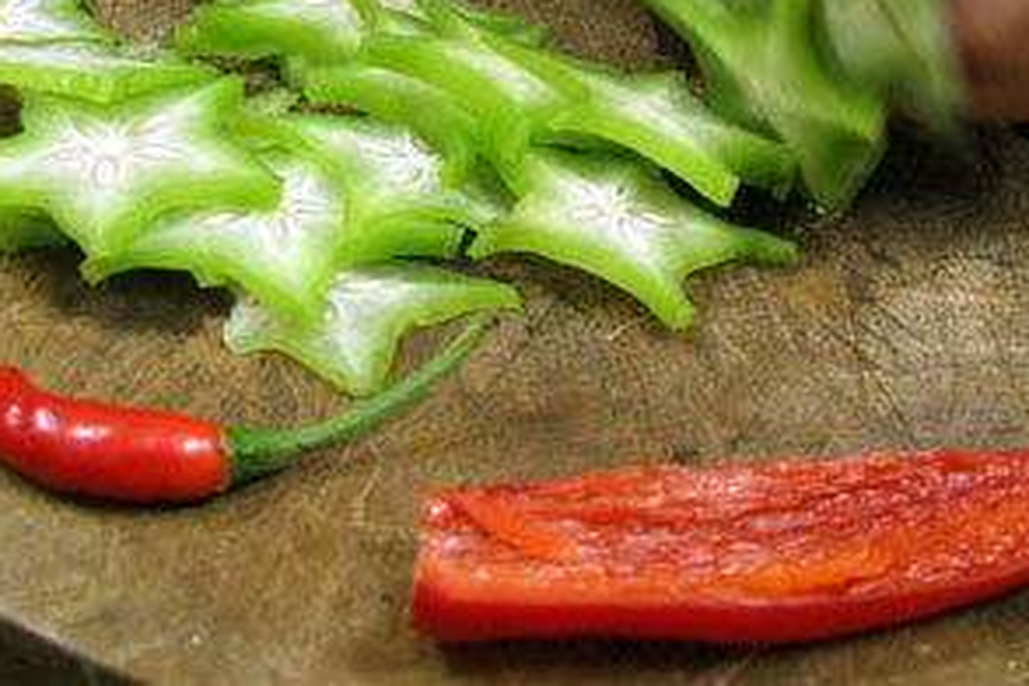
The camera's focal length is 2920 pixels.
<question>The chili pepper stem located at (x=348, y=421), length end to end?</question>
<answer>4.2 centimetres</answer>
<question>Need depth of the chili pepper stem located at (x=348, y=421) from the camera.</question>
<answer>40.3 centimetres</answer>
<question>How far back from the lens is the red chili pepper located at (x=796, y=537)?</question>
<answer>38.4 centimetres</answer>
